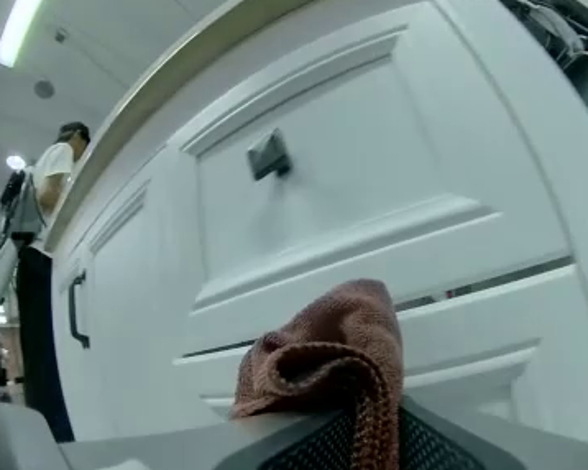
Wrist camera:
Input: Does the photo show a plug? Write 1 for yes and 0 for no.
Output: 0
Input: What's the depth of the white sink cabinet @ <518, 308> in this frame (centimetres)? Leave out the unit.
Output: 7.8
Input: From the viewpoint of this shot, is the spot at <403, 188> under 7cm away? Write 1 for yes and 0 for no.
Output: 0
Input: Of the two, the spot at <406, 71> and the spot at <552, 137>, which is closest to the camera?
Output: spot at <552, 137>
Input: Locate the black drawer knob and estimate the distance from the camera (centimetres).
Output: <268, 158>, 16.9cm
